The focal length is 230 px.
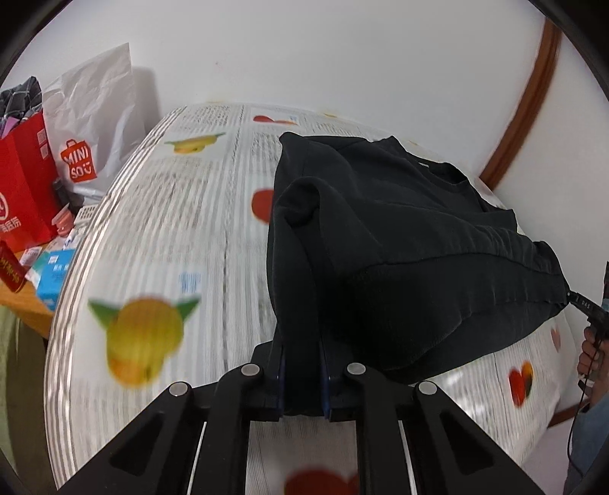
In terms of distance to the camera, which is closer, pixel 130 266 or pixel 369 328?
pixel 369 328

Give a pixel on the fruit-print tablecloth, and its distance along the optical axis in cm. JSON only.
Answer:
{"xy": [160, 229], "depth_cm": 17.6}

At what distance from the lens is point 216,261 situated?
0.170 meters

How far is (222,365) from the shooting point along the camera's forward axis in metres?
0.127

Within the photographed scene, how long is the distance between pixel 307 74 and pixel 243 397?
1.758 ft

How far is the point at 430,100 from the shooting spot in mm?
423

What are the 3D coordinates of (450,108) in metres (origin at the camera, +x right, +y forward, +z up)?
(0.408, 0.436, 0.418)

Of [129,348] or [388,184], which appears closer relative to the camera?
[129,348]

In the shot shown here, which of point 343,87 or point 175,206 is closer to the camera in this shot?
point 175,206

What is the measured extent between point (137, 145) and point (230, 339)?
47.5 centimetres

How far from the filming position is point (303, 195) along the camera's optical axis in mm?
122

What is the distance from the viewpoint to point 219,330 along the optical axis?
140 mm

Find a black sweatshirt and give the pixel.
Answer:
[400, 244]

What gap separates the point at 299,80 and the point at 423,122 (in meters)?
0.339

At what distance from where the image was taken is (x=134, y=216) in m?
0.177

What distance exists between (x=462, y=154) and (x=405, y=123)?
0.855 ft

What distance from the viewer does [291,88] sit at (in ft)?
1.304

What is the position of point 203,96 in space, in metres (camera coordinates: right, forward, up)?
(-0.209, 0.376, 0.354)

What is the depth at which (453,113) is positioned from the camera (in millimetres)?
448
